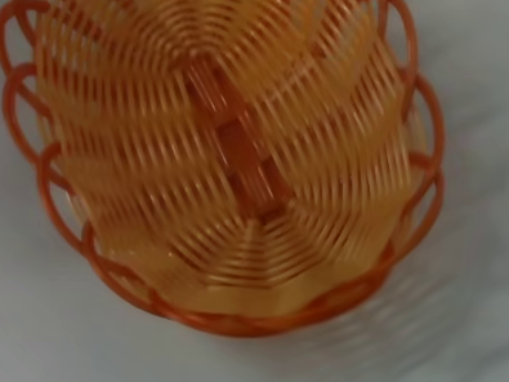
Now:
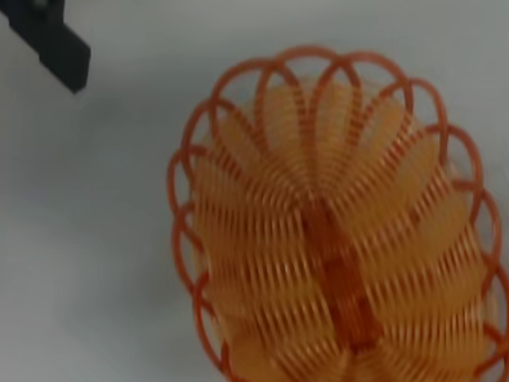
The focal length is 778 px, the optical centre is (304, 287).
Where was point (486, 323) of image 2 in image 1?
[411, 152]
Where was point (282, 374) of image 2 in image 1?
[176, 259]
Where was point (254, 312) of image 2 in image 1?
[133, 192]
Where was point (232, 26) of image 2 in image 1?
out of view
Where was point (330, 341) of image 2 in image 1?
[232, 215]
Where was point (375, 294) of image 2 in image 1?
[281, 153]
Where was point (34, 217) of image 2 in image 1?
out of view
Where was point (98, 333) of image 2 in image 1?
out of view
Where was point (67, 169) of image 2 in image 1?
out of view
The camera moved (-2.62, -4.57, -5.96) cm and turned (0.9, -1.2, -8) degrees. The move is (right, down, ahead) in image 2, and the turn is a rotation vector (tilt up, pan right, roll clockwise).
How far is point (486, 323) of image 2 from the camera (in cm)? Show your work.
In image 1: (411, 152)
Lens distortion: small
With the camera's turn undone = (411, 152) rotated by (-0.9, 1.2, 8) degrees = (444, 181)
Disparity in y = 181 - 323 = -142 px
Pixels from centre = 181 - 287 = -106 px
Depth = (focal length · move down - pixels from centre · move ahead) / disparity = (778 · (-4.57) - (-106) · (-5.96)) / (-142) = (-3555.46 - 631.76) / (-142) = -4187.22 / (-142) = 29.5 cm
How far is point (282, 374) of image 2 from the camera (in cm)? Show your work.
In image 1: (176, 259)
Lens distortion: small
With the camera's turn undone = (176, 259) rotated by (-0.9, 1.2, 8) degrees = (197, 255)
Disparity in y = 255 - 374 = -119 px
Pixels from centre = 255 - 287 = -32 px
Depth = (focal length · move down - pixels from centre · move ahead) / disparity = (778 · (-4.57) - (-32) · (-5.96)) / (-119) = (-3555.46 - 190.72) / (-119) = -3746.18 / (-119) = 31.5 cm
